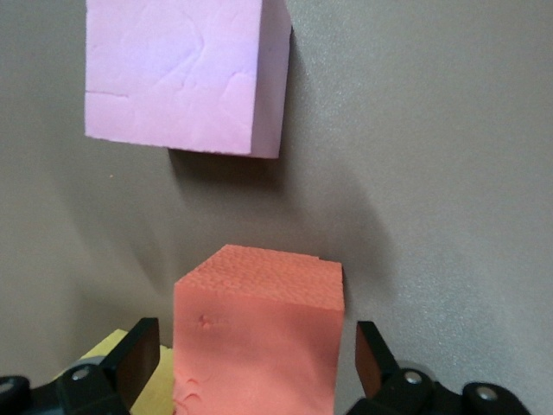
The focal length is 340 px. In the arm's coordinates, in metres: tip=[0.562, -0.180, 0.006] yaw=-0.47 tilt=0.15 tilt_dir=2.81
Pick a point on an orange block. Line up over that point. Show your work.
Orange block: at (258, 334)
Going straight down, the gripper lands at: (258, 337)
Error right in the image ~ 0.011 m
Error up in the image ~ 0.026 m
Image right, in the arm's axes = (cos(yaw), sin(yaw)) = (cos(-0.47), sin(-0.47)) = (0.892, -0.453)
Image up, in the arm's axes = (-sin(yaw), cos(yaw)) = (0.453, 0.892)
Move = error right * image right + error up * image up = 0.011 * (0.892, -0.453) + 0.026 * (0.453, 0.892) = (0.022, 0.018) m
New position = tip + move = (0.562, -0.180) + (0.022, 0.018) = (0.584, -0.162) m
Distance to move = sqrt(0.022**2 + 0.018**2) = 0.028 m
Lined up before the move (within 0.02 m)? 0.028 >= 0.02, so no
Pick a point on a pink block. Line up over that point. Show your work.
Pink block: at (181, 74)
Going straight down, the gripper lands at: (258, 337)
Error right in the image ~ -0.011 m
Error up in the image ~ 0.112 m
Image right, in the arm's axes = (cos(yaw), sin(yaw)) = (cos(-0.47), sin(-0.47)) = (0.892, -0.453)
Image up, in the arm's axes = (-sin(yaw), cos(yaw)) = (0.453, 0.892)
Move = error right * image right + error up * image up = -0.011 * (0.892, -0.453) + 0.112 * (0.453, 0.892) = (0.041, 0.105) m
New position = tip + move = (0.562, -0.180) + (0.041, 0.105) = (0.603, -0.075) m
Distance to move = sqrt(0.041**2 + 0.105**2) = 0.113 m
Lined up before the move (within 0.02 m)? 0.113 >= 0.02, so no
